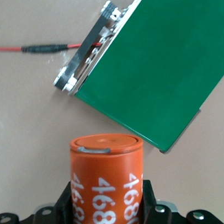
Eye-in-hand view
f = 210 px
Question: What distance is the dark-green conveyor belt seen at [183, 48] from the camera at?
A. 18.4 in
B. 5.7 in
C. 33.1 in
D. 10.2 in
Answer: D. 10.2 in

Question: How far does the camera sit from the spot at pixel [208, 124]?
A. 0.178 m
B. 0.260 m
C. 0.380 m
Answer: C. 0.380 m

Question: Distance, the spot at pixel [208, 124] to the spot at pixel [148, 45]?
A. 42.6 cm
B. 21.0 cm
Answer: B. 21.0 cm

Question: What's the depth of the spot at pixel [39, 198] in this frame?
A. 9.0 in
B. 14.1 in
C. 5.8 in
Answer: B. 14.1 in

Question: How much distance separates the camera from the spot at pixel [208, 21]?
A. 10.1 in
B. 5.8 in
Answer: A. 10.1 in

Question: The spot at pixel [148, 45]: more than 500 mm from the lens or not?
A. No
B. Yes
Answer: A. No

